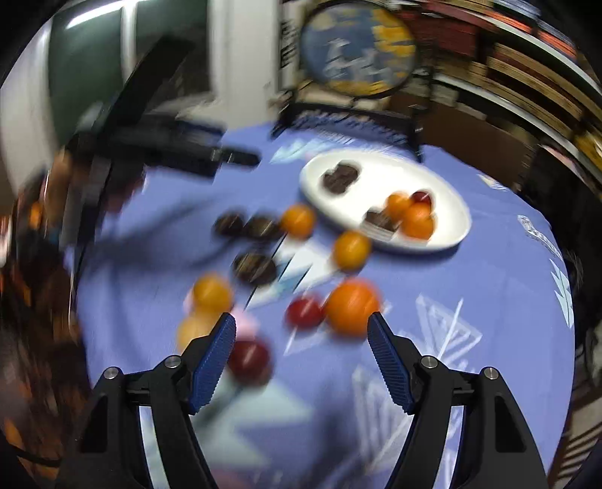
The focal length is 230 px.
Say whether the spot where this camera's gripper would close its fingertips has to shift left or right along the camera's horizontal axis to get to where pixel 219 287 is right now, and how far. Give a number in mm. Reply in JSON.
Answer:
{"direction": "left", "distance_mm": 68}

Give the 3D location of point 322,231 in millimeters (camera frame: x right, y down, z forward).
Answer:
(24, -29, 277)

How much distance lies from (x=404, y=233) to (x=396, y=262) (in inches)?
1.58

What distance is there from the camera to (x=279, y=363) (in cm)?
16.5

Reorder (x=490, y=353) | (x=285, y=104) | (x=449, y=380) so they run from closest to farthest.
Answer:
(x=449, y=380)
(x=490, y=353)
(x=285, y=104)

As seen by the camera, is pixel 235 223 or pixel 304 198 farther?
pixel 304 198

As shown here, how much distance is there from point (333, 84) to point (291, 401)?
632 millimetres

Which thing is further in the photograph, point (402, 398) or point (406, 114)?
point (406, 114)

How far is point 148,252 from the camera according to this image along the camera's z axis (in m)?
0.235

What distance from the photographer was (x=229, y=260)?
9.31 inches

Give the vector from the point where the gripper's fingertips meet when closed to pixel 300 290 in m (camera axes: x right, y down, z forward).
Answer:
(-0.003, -0.004, 0.087)

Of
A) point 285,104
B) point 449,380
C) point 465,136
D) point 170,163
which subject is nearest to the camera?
point 449,380

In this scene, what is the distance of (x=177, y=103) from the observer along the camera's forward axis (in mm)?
1019

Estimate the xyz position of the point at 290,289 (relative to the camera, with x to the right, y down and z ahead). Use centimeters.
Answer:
(-1.1, 3.1, 21.7)

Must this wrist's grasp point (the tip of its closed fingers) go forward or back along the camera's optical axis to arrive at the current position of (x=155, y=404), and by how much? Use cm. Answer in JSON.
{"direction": "back", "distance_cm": 7.9}

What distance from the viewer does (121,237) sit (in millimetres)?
251

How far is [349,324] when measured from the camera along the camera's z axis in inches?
6.42

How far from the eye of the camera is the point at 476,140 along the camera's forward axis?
0.809 meters

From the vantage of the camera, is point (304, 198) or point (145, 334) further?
point (304, 198)

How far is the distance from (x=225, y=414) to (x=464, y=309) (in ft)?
0.807

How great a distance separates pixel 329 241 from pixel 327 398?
170 millimetres

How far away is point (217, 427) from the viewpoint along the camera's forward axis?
0.400 feet

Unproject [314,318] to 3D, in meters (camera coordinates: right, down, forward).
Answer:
(0.009, 0.048, 0.174)

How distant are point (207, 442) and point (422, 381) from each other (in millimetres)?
146

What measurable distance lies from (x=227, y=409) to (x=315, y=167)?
1.078 ft

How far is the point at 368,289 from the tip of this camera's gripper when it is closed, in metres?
0.067

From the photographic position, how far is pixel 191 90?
3.393 ft
